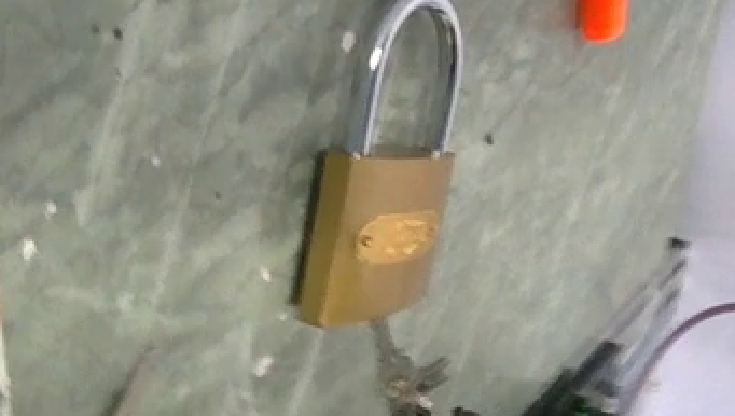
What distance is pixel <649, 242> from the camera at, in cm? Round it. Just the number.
66

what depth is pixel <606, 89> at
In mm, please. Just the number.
476

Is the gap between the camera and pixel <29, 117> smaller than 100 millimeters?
No

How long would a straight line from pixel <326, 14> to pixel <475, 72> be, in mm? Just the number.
99

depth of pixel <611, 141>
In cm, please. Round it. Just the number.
51

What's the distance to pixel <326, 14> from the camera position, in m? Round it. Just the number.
0.26

